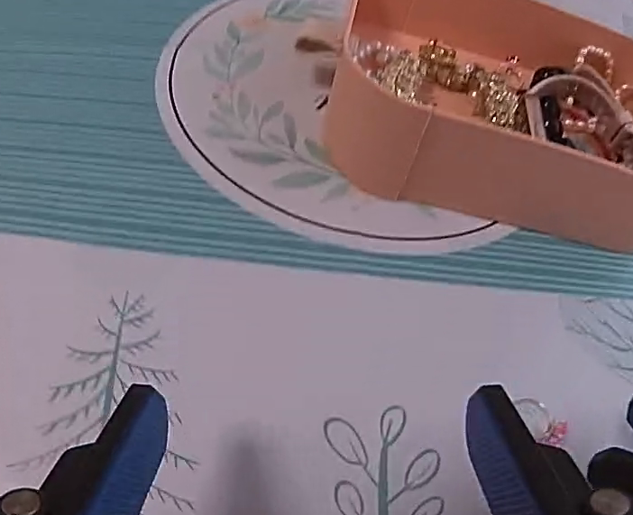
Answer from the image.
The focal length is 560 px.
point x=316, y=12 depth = 292 millimeters.
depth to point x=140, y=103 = 229 millimeters.
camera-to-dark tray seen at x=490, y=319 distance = No dark tray visible.
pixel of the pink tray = x=514, y=179
